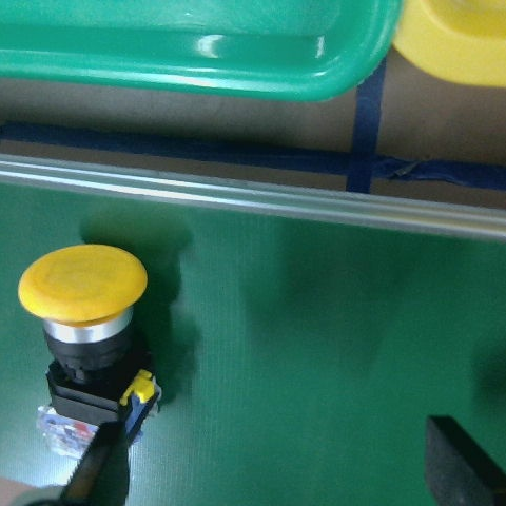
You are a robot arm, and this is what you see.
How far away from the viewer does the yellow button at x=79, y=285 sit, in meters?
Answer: 0.157 meters
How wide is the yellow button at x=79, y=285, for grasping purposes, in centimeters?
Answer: 4.0 centimeters
